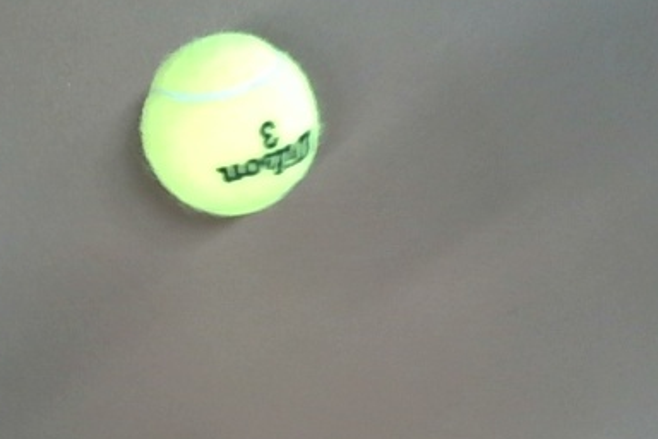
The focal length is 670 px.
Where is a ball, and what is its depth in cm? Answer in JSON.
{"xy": [228, 126], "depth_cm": 23.2}
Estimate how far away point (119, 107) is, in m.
0.280
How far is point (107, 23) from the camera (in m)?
0.270
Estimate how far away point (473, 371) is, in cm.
34.6
